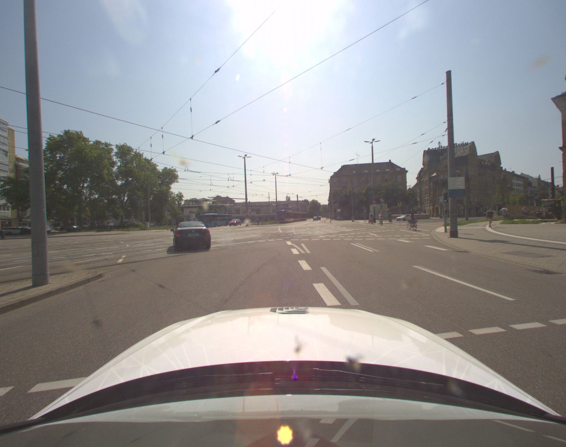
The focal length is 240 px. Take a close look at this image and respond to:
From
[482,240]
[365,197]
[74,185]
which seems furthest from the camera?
[365,197]

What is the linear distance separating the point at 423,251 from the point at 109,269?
11.5 meters

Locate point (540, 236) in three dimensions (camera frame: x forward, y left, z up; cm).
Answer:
(1239, -1368, -68)

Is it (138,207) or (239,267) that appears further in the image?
(138,207)

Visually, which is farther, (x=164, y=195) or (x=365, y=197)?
(x=365, y=197)

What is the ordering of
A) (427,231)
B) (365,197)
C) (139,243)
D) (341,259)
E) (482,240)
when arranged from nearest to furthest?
(341,259)
(482,240)
(139,243)
(427,231)
(365,197)

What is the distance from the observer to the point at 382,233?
18.6 meters

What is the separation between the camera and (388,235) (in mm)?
17069

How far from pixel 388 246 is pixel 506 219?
2223 centimetres

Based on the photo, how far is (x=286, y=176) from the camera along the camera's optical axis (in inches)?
909

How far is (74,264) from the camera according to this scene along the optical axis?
28.7 ft

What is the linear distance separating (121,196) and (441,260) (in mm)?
66146

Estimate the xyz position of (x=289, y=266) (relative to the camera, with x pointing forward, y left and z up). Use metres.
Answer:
(7.38, -0.21, -1.33)

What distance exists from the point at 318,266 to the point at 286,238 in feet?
29.1

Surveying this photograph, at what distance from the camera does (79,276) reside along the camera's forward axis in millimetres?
6088

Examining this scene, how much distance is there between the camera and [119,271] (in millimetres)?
7014

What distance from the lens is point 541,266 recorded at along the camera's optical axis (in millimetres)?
6897

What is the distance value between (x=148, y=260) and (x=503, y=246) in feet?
48.3

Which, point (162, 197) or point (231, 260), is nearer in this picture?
point (231, 260)

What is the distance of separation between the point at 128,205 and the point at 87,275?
62.3 m

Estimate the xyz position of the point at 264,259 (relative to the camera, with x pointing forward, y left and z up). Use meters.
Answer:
(8.72, 0.67, -1.30)

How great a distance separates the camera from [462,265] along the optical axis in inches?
284

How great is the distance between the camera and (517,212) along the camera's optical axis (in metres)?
30.9
